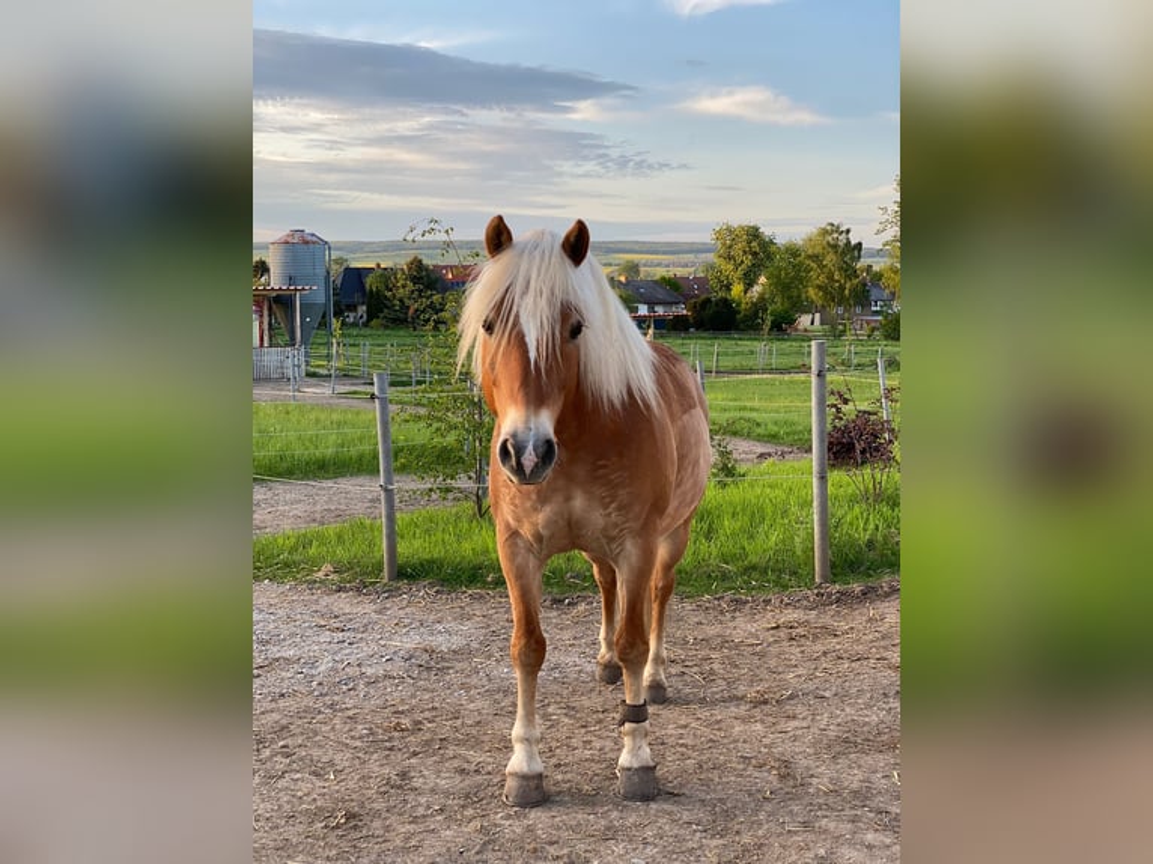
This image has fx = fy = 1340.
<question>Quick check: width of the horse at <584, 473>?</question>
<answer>2.0 ft</answer>
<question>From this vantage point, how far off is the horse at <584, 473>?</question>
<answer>That's 12.1 ft.</answer>
